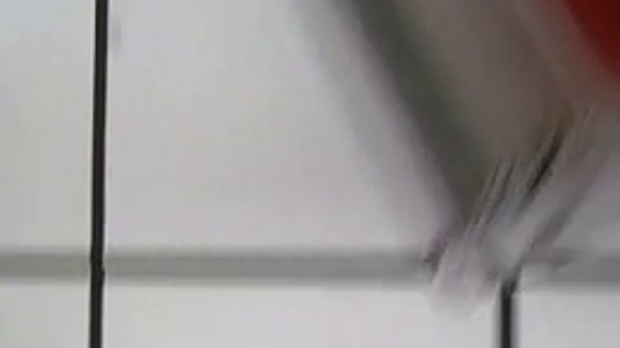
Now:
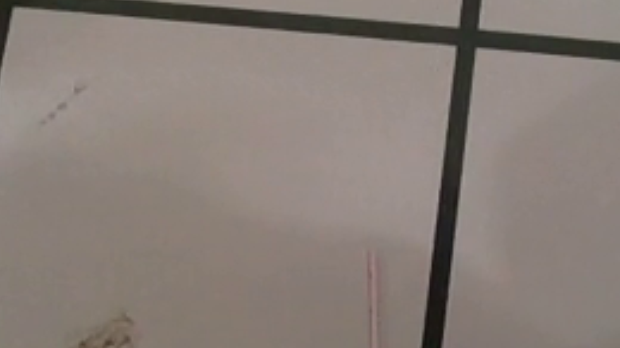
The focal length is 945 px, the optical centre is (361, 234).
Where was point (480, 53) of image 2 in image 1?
[106, 277]
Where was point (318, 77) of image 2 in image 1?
out of view
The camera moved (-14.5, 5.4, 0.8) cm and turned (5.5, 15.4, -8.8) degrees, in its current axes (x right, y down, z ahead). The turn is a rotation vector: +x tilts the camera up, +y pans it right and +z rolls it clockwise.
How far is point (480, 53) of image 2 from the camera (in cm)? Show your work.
Same point in image 1: (106, 277)
Lens distortion: small
Corrected for the turn = (106, 277) rotated by (-5.5, -15.4, 8.8) degrees = (-210, 313)
Parallax in x = -210 - 480 = -690 px
Pixels from centre = -210 - 361 = -571 px
Depth = (focal length · move right - pixels from centre · move ahead) / parallax = (945 · (-14.5) - (-571) · 0.8) / (-690) = (-13702.5 - (-456.8)) / (-690) = -13245.7 / (-690) = 19.2 cm
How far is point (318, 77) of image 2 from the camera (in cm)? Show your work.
Same point in image 1: out of view, so can't triangulate
Depth by eye ≈ 19.5 cm
